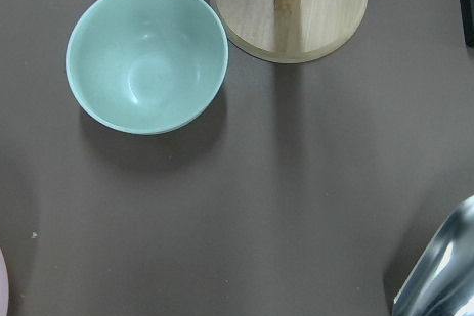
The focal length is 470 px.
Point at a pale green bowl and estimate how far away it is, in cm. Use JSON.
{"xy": [147, 54], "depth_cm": 44.1}
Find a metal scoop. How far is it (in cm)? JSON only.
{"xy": [469, 299], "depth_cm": 35.7}
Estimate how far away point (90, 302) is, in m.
0.393
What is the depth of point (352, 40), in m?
0.442
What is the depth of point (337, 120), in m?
0.422
